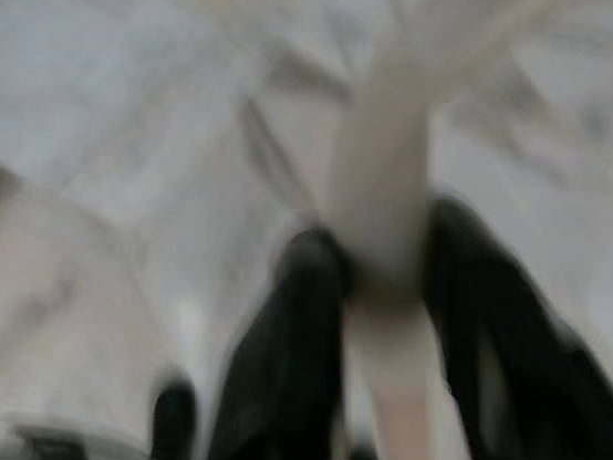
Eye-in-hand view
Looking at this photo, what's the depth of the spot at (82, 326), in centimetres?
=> 78.1 cm
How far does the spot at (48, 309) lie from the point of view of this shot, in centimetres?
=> 80.4 cm
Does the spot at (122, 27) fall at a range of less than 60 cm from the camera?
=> no
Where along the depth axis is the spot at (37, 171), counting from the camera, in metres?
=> 0.880 m
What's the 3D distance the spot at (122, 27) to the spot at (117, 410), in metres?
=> 0.727 m
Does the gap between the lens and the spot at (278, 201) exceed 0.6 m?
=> yes
